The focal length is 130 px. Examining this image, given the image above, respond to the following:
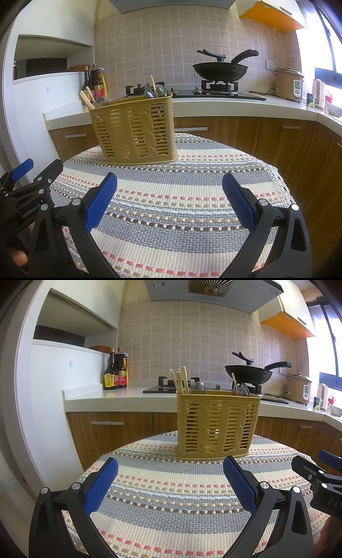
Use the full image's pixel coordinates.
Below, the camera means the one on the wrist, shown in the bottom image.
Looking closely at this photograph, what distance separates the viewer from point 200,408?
0.799 feet

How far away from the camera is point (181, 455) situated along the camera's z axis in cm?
28.8

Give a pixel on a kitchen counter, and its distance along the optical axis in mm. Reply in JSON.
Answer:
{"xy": [119, 398], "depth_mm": 410}

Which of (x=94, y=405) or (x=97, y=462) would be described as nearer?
(x=97, y=462)

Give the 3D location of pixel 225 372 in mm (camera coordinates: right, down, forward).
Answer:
(424, -388, 927)

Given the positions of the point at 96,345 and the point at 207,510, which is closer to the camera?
the point at 207,510

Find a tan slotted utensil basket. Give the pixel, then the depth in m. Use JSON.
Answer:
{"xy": [217, 426], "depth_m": 0.255}

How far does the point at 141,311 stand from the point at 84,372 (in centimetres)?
71.1

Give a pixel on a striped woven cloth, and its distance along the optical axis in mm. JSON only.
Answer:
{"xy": [171, 493], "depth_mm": 198}

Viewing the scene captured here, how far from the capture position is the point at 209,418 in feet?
0.82

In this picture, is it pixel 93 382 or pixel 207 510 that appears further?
pixel 93 382

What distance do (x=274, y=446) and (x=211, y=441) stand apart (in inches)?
9.15

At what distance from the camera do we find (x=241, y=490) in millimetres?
71

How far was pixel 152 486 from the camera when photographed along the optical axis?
214mm

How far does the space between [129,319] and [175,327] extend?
394 mm

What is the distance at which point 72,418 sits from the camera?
453 mm

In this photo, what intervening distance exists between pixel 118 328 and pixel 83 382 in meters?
0.62

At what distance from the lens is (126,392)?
55.8cm

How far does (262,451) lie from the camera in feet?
0.95

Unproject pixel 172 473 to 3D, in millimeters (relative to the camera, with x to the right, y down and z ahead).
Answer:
(3, 103, 249)
